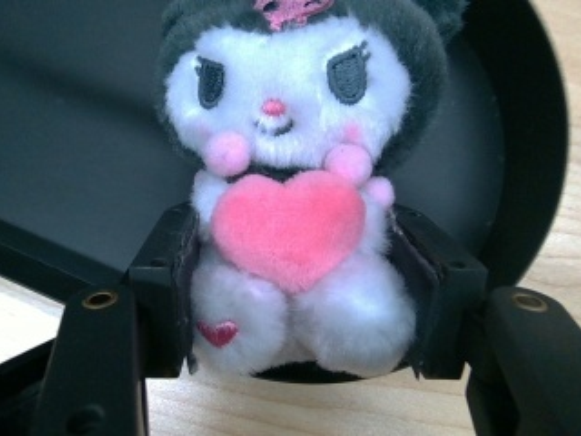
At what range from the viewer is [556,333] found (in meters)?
0.065

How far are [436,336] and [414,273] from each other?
0.044ft

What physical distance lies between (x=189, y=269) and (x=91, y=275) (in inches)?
2.62

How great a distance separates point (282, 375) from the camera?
0.326 ft

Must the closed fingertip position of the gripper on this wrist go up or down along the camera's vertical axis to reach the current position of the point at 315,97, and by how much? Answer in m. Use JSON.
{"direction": "up", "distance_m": 0.033}

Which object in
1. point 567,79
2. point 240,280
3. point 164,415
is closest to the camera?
point 240,280

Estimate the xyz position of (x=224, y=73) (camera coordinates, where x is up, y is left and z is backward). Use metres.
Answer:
(0.030, 0.014, -0.082)

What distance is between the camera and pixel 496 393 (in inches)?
2.76

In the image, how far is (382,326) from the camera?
7.8 cm

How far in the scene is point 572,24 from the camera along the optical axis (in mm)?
160

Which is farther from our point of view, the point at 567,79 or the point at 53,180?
the point at 567,79

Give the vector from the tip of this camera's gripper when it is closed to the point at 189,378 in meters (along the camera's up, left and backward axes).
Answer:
(-0.047, 0.034, -0.019)

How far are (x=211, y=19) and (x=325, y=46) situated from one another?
0.080ft

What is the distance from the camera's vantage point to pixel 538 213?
0.122m

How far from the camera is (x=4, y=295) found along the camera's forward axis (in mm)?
131

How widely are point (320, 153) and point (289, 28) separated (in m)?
0.026

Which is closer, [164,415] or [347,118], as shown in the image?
[347,118]

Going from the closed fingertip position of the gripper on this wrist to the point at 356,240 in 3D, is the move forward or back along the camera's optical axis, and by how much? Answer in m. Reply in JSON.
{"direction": "back", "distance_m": 0.028}

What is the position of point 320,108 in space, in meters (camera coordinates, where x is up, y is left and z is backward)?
(0.023, -0.006, -0.082)

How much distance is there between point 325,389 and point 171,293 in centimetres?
8.3

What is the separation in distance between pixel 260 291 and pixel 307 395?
0.071 metres

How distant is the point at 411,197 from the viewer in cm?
14.5

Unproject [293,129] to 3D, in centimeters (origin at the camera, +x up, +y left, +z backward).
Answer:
(1.9, 0.0, -8.4)

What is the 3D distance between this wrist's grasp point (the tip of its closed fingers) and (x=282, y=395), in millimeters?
56

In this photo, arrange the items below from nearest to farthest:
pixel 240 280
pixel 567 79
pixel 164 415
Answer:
pixel 240 280 < pixel 164 415 < pixel 567 79

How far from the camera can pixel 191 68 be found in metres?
0.083
